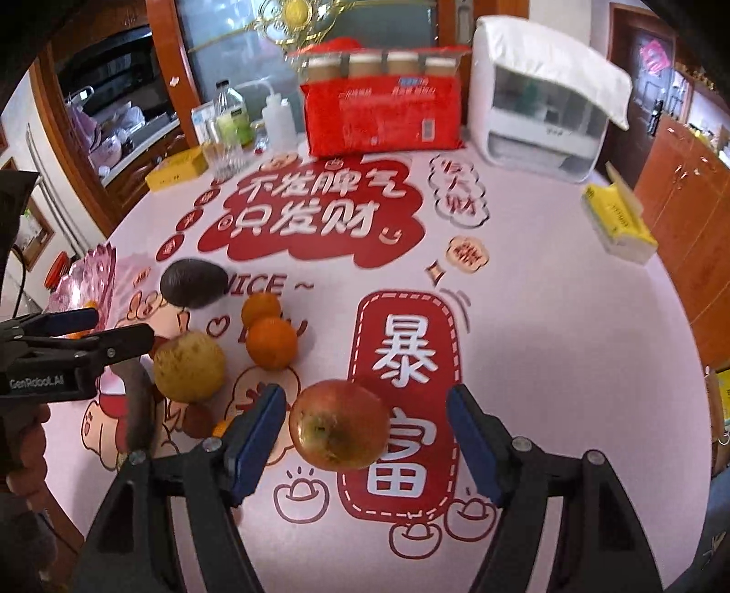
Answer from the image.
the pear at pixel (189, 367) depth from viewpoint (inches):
7
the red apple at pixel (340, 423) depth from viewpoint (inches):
6
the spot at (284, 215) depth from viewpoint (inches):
14
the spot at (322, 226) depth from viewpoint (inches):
13
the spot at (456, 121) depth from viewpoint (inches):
16
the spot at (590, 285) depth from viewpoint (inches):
10
